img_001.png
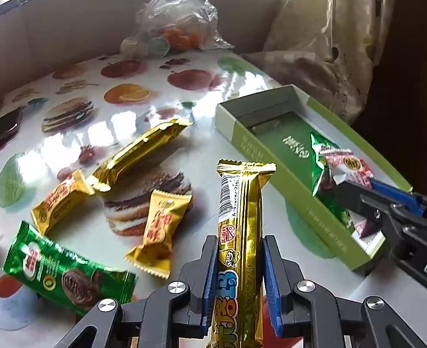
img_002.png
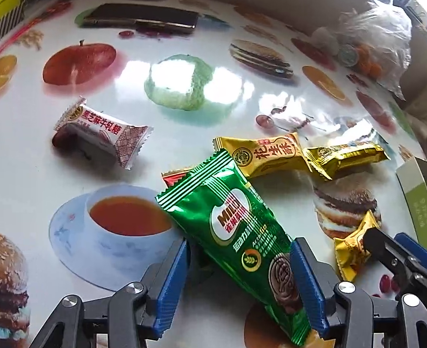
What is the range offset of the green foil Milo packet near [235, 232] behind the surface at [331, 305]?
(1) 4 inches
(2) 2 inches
2
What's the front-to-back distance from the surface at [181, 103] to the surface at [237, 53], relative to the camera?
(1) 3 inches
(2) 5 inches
1
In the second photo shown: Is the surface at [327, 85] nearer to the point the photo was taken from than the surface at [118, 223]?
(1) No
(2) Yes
1
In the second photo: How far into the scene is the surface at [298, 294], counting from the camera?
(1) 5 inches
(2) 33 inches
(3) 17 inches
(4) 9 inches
1
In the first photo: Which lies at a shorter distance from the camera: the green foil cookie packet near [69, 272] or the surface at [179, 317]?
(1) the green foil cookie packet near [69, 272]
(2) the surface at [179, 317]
2
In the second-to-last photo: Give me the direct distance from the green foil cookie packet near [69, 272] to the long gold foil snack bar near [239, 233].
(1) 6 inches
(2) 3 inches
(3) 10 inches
1
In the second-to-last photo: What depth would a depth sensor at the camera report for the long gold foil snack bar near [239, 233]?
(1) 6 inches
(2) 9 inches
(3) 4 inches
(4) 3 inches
3
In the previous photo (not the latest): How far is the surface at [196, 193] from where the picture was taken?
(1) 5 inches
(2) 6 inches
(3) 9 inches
3
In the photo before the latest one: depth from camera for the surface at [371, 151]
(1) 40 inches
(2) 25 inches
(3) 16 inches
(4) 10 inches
4
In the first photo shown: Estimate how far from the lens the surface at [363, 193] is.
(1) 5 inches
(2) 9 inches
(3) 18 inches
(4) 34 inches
1
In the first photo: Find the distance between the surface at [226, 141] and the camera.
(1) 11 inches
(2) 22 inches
1
